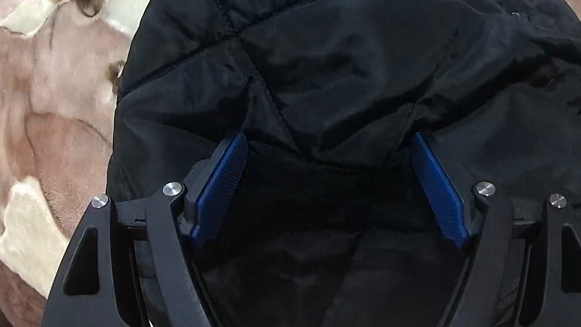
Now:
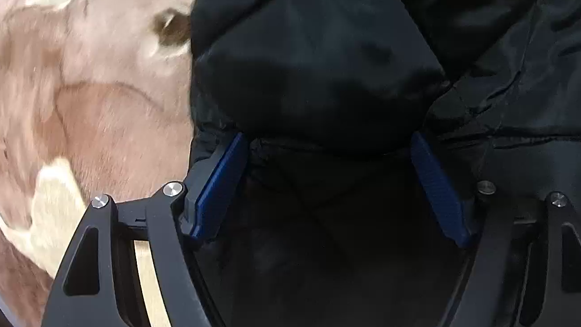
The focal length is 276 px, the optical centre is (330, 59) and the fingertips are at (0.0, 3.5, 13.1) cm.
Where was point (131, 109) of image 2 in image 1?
[90, 145]
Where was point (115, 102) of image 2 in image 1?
[77, 137]
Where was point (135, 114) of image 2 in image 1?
[94, 150]
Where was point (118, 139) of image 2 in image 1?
[80, 169]
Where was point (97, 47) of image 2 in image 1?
[61, 83]
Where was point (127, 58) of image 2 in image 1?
[87, 99]
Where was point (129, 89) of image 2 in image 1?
[89, 128]
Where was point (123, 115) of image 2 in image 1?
[84, 149]
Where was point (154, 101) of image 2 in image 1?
[109, 142]
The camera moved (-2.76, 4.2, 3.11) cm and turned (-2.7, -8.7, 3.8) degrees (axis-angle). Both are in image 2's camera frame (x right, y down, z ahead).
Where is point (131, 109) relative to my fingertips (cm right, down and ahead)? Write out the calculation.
Match in image 1: (90, 145)
Lens distortion: too large to triangulate
Estimated depth ≈ 16.4 cm
Right of the camera ≈ -14.9 cm
Down from the camera ≈ 3.8 cm
From the fingertips = (right, down, depth) - fingertips = (-14.9, 3.8, 16.4) - (0.0, 3.5, 13.1) = (-14.9, 0.3, 3.3) cm
Would the fingertips close on that exact spot? no
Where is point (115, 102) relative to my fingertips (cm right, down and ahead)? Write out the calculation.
Match in image 1: (77, 137)
Lens distortion: too large to triangulate
Estimated depth ≈ 16.6 cm
Right of the camera ≈ -16.9 cm
Down from the camera ≈ 3.4 cm
From the fingertips = (right, down, depth) - fingertips = (-16.9, 3.4, 16.6) - (0.0, 3.5, 13.1) = (-16.9, -0.1, 3.5) cm
Would the fingertips close on that exact spot? no
